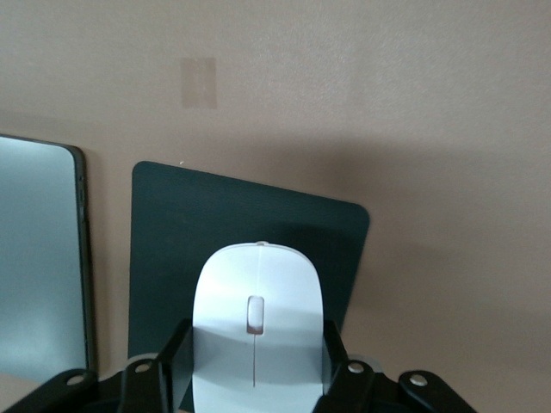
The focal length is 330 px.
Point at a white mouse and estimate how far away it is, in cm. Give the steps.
Pixel: (256, 305)
Edge pixels: (193, 327), (322, 327)
Size in the image = 322 − 193 = 129 px
Real size ≈ 5.6 cm
Distance from the camera = focal length × real size ÷ size in the image = 330 × 5.6 ÷ 129 = 14.3 cm
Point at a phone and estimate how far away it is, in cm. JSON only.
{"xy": [46, 309], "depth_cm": 26.6}
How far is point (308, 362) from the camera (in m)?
0.14
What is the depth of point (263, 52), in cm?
19.5
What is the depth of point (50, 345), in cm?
27.7
